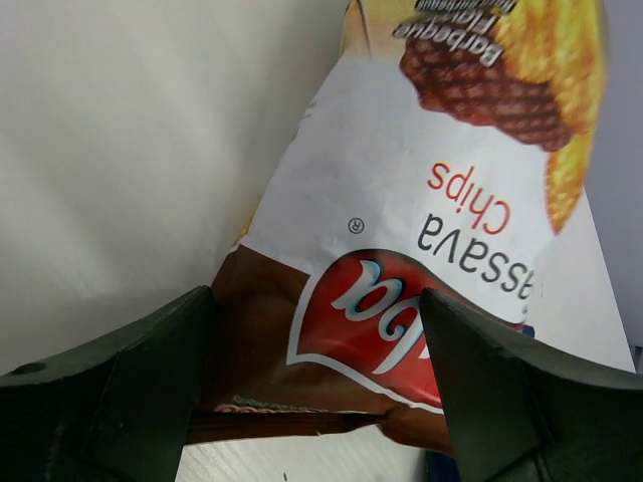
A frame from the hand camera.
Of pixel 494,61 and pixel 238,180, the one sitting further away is pixel 238,180.
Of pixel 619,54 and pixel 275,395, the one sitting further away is pixel 619,54.
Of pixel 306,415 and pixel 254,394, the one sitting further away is pixel 306,415.
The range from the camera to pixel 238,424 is 13.1 centimetres.
